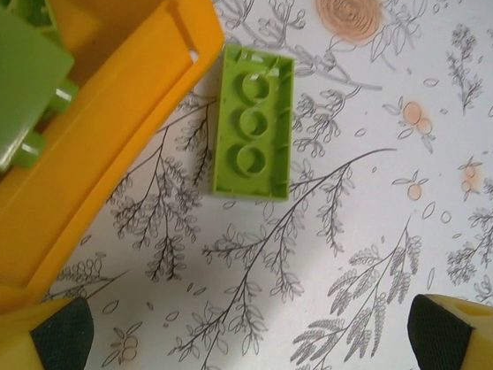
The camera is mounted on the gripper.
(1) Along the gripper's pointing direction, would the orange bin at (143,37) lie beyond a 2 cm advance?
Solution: yes
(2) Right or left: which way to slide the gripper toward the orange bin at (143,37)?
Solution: left
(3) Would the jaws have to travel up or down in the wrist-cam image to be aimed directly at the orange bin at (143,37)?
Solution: up
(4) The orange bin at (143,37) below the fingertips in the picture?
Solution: no
